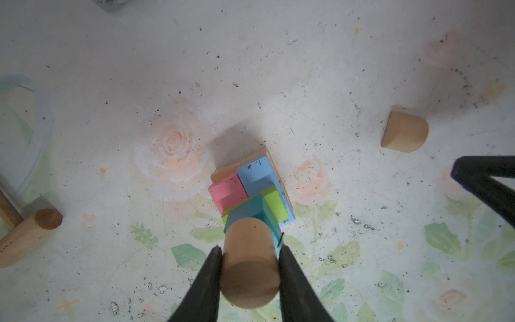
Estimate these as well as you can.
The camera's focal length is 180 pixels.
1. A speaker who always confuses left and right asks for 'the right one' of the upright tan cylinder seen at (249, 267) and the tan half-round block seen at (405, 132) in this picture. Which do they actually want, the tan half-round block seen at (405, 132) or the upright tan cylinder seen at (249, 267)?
the upright tan cylinder
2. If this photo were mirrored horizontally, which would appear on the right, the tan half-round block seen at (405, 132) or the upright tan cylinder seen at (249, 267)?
the upright tan cylinder
